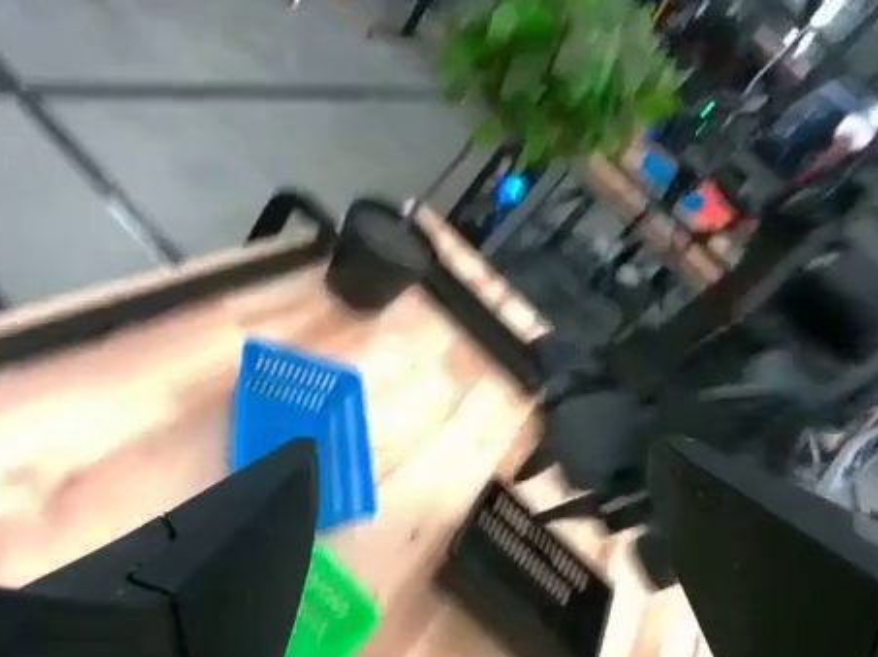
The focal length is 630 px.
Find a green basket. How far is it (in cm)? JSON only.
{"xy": [336, 619], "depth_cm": 43.8}
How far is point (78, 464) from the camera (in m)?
0.44
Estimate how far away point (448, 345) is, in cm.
81.9
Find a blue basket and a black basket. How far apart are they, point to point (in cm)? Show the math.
Blue basket: pixel (297, 390), depth ≈ 57.6 cm
Black basket: pixel (526, 555), depth ≈ 61.0 cm
Offset across the image ≈ 27.0 cm
Depth offset = 61.0 − 57.6 = 3.4 cm
Straight-line distance = √(offset across the image² + depth offset²) = √(27.0² + 3.4²) = 27.2 cm
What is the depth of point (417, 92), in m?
4.42
